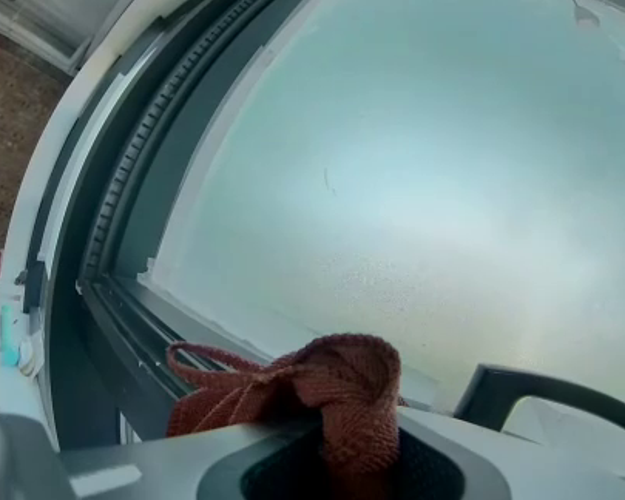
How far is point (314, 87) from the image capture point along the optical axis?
0.842ft

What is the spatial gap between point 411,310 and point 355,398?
0.09m

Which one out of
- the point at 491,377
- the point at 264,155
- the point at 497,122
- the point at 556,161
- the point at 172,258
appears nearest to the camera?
the point at 491,377

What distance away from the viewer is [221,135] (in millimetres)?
308

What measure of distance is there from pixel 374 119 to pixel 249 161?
13.9 cm

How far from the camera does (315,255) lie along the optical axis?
7.40 inches

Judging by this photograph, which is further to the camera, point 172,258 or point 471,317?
point 172,258

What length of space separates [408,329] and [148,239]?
326mm

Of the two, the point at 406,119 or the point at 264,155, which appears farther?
the point at 264,155

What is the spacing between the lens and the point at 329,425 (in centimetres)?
6.7

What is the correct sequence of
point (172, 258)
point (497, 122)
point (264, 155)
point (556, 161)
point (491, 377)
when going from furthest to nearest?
1. point (172, 258)
2. point (264, 155)
3. point (497, 122)
4. point (556, 161)
5. point (491, 377)

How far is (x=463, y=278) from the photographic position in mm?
133

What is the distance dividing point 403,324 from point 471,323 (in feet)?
0.15

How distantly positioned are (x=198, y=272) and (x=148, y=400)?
0.15 metres

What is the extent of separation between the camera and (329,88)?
0.24 metres

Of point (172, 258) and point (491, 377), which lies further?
point (172, 258)

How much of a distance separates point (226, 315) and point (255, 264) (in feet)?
0.19

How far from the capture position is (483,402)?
0.08 meters

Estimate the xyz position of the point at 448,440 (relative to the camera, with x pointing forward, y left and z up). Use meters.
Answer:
(0.050, -0.041, -0.060)

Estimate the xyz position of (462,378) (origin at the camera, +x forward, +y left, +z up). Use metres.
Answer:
(0.113, -0.094, -0.080)

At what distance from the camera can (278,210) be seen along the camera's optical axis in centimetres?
22.0

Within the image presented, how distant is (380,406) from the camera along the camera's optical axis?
63mm

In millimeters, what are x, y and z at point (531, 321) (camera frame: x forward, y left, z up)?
(104, -139, -41)
